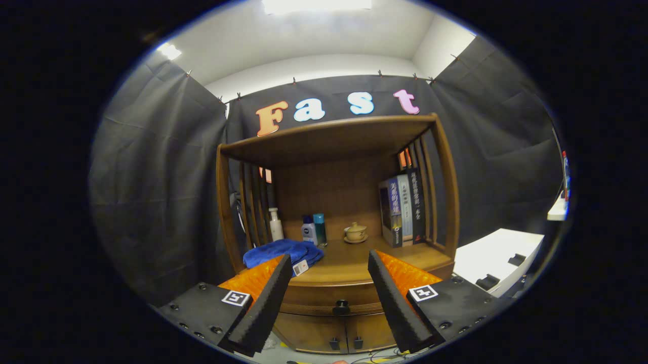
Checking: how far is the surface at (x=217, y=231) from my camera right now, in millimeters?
Roughly 926 mm
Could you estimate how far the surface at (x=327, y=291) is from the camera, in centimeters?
Roughly 31.3 cm
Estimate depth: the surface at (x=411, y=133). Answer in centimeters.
Roughly 42.3 cm
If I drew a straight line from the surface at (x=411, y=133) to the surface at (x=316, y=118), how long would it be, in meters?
Roughly 0.946 m
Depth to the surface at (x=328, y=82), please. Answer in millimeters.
Roughly 1245 mm
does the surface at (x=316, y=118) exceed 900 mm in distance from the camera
Yes
